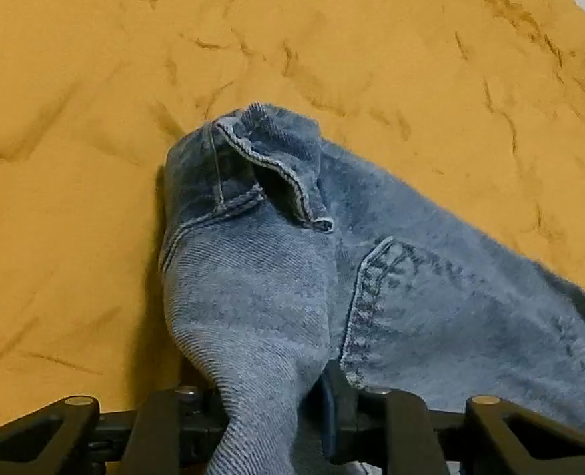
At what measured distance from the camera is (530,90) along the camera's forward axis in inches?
28.70

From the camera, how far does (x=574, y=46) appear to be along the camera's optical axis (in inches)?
43.58

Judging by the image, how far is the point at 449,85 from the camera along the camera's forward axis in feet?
1.684

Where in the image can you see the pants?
[284, 285]

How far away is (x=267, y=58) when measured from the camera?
334 mm

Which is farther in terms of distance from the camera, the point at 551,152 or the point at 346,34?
the point at 551,152

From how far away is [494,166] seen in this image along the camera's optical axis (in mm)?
459

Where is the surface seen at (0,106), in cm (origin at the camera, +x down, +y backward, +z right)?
(-6.3, -20.3, -13.8)

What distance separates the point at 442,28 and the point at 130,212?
58.2cm

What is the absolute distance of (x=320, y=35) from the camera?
15.89 inches

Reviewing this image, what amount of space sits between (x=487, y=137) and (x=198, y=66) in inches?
13.11

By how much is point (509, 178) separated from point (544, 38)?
840mm

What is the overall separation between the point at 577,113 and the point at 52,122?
3.231 feet

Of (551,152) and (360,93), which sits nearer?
(360,93)

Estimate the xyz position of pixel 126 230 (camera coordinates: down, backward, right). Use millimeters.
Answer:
(-3, -201, -69)

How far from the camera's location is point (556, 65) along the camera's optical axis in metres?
1.036

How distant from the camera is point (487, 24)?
0.831 meters

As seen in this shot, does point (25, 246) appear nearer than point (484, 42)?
Yes
